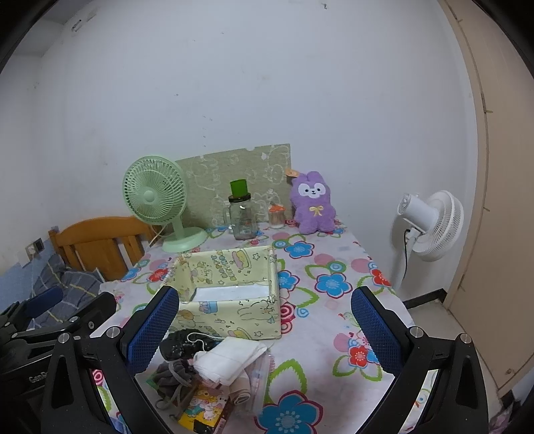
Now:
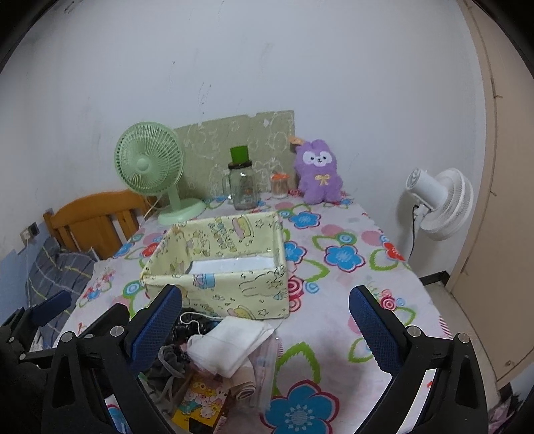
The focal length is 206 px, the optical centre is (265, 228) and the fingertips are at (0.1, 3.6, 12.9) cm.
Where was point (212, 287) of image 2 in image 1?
[215, 312]
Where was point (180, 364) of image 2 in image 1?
[187, 374]
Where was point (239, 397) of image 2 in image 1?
[237, 402]
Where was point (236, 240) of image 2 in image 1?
[235, 271]
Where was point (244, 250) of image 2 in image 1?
[243, 279]
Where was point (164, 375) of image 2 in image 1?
[173, 384]
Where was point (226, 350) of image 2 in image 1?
[226, 363]
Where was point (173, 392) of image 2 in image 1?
[181, 399]
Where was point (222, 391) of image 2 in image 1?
[223, 397]
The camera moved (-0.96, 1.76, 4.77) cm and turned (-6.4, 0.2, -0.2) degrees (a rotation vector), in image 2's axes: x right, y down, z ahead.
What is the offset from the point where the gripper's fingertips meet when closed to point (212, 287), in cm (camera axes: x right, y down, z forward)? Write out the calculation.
Match in image 1: (215, 312)
Lens distortion: small
Corrected for the turn = (215, 312) rotated by (6.4, -0.2, 0.2) degrees = (216, 286)
Disparity in x = 216 - 212 = 4 px, too small to triangulate
Estimated depth ≈ 23.3 cm
Right of the camera ≈ -6.3 cm
Down from the camera ≈ 7.0 cm
From the fingertips = (right, down, depth) - fingertips = (-6.3, 7.0, 23.3) - (0.1, 3.6, 12.9) = (-6.4, 3.4, 10.4) cm
Would the fingertips close on that exact spot? no
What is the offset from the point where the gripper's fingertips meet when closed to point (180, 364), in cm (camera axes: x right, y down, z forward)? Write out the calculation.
Match in image 1: (187, 374)
Lens distortion: too large to triangulate
Estimated depth ≈ 16.8 cm
Right of the camera ≈ -8.9 cm
Down from the camera ≈ 14.2 cm
From the fingertips = (right, down, depth) - fingertips = (-8.9, 14.2, 16.8) - (0.1, 3.6, 12.9) = (-9.0, 10.6, 3.9) cm
Would the fingertips close on that exact spot? no
